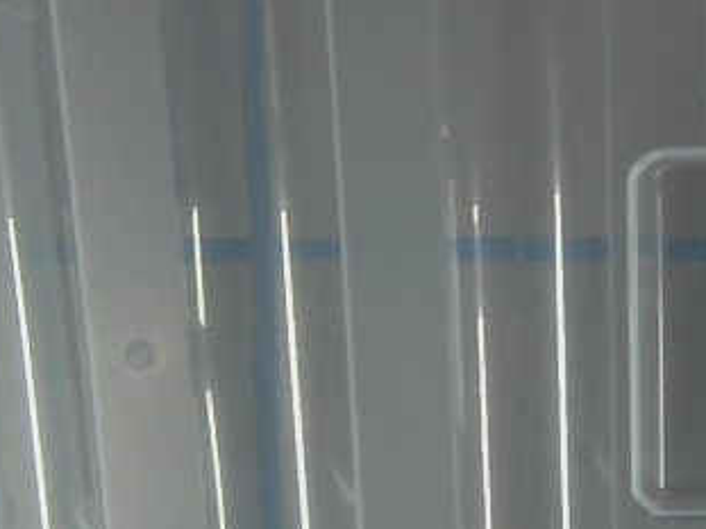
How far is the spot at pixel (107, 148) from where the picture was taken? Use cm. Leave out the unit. 40.3
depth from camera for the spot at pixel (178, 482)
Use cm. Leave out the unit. 41.4
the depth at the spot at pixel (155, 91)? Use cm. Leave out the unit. 40.5
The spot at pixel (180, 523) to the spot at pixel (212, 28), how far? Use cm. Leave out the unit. 18.9
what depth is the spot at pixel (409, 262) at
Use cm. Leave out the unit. 41.1
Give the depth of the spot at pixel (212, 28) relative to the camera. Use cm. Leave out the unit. 40.5
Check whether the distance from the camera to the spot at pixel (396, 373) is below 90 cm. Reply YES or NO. YES
